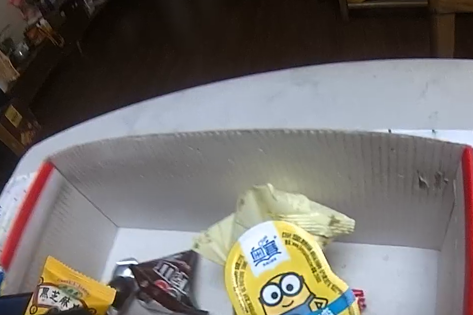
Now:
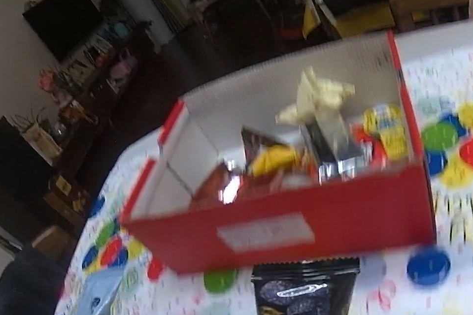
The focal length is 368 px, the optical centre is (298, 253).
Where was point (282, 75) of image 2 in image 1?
[213, 161]
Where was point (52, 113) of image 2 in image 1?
[17, 31]
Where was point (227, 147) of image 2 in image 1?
[132, 227]
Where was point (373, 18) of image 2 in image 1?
out of view
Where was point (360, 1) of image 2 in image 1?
out of view
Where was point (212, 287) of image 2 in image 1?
out of view
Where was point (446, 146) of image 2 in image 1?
out of view
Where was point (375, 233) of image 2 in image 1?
out of view
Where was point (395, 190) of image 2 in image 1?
out of view
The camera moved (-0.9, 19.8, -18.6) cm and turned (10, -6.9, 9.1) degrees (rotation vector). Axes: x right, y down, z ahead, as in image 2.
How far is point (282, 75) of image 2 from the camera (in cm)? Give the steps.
Match in image 1: (213, 161)
Lens distortion: too large to triangulate
Estimated depth ≈ 39.7 cm
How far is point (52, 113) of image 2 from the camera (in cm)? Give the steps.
Match in image 1: (17, 31)
Lens distortion: too large to triangulate
Estimated depth ≈ 246.8 cm
